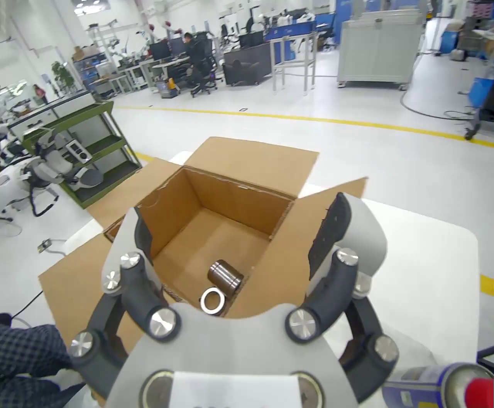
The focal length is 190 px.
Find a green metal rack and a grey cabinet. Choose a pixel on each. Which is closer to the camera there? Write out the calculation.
Green metal rack: pixel (107, 148), depth ≈ 160.5 cm
Grey cabinet: pixel (376, 50), depth ≈ 233.9 cm
Comparison: 160.5 < 233.9
Closer to the camera: green metal rack
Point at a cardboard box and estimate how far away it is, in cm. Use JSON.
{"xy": [236, 204], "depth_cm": 45.1}
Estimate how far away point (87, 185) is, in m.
0.426
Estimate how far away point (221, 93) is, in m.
3.990
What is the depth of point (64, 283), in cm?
27.8
